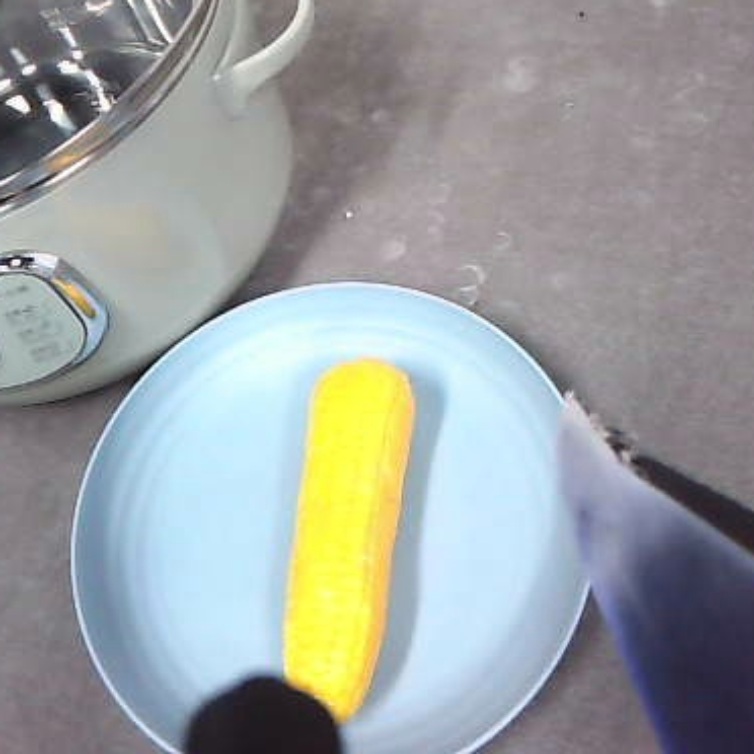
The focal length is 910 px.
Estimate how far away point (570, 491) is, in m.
0.13
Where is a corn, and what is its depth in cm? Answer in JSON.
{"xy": [361, 408], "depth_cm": 34.7}
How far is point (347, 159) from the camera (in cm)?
48.7
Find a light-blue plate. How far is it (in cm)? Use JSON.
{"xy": [185, 511], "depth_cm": 38.0}
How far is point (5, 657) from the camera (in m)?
0.37
